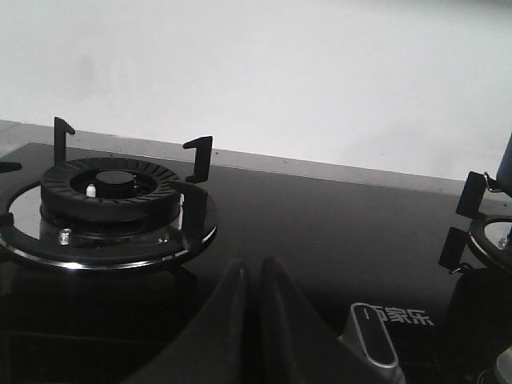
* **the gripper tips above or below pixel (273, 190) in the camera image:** Below.
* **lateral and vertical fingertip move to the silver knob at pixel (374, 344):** Right: 55 mm, then down: 64 mm.
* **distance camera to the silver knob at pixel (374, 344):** 181 mm.
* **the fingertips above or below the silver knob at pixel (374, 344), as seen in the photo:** Above.
